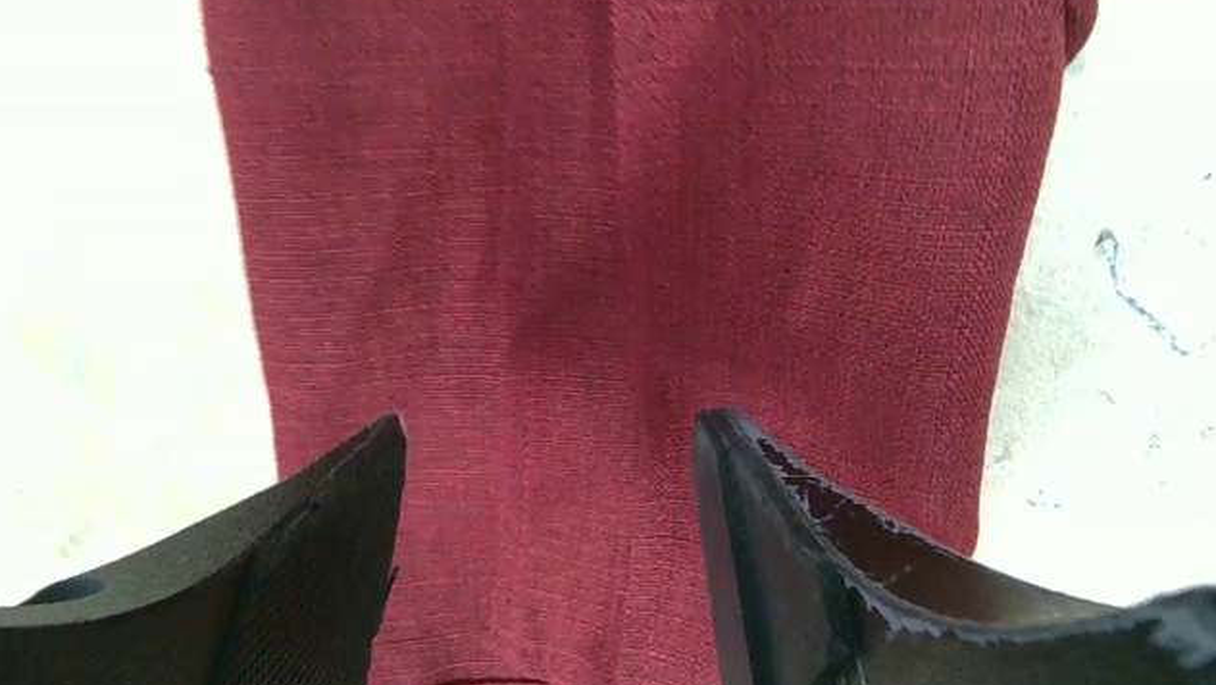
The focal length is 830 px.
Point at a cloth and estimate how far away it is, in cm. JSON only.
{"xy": [641, 64], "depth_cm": 15.0}
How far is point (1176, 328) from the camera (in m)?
0.151
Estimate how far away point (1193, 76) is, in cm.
13.6
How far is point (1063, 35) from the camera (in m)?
0.135
